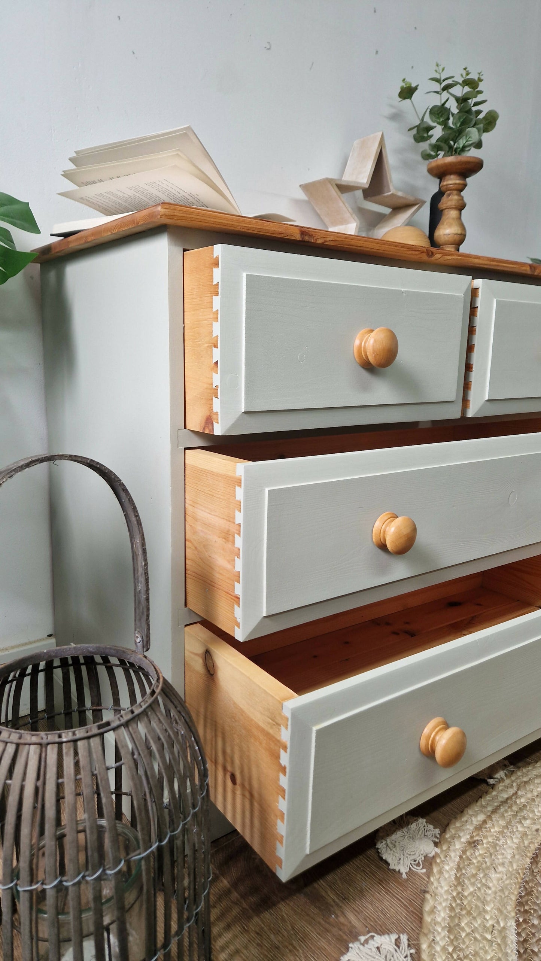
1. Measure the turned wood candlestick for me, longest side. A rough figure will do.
136mm
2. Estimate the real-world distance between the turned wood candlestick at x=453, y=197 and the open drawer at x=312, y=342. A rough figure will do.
564mm
